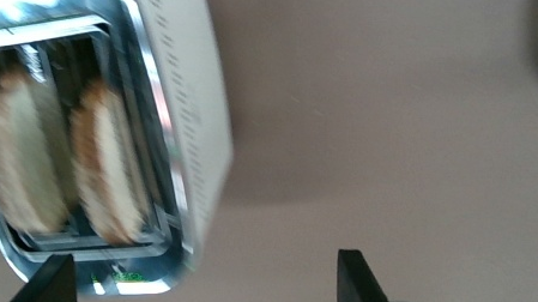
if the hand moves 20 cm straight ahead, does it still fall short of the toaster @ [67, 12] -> No.
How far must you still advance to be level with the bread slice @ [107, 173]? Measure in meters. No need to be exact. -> Approximately 0.12 m.
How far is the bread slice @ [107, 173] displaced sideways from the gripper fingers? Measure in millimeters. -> About 69 mm left, I think.
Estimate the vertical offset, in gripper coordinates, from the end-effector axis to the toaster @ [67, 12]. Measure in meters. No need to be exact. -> Move 0.10 m up.
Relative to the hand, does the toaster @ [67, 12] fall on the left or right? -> Should be left.
